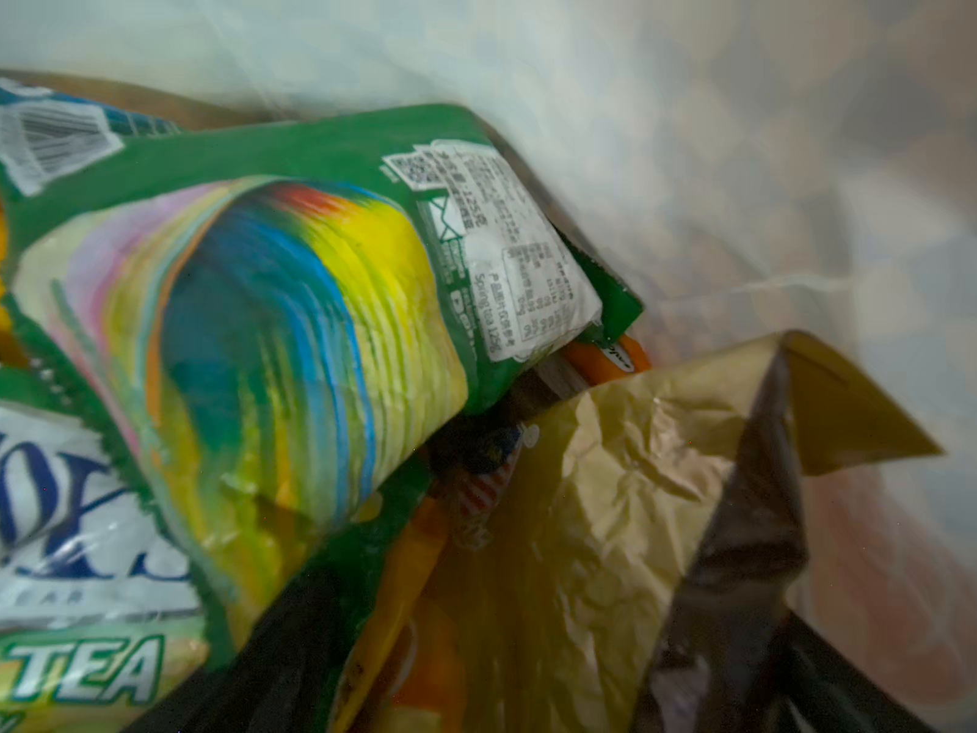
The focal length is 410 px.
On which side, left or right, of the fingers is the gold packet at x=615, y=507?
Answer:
Right, no doubt.
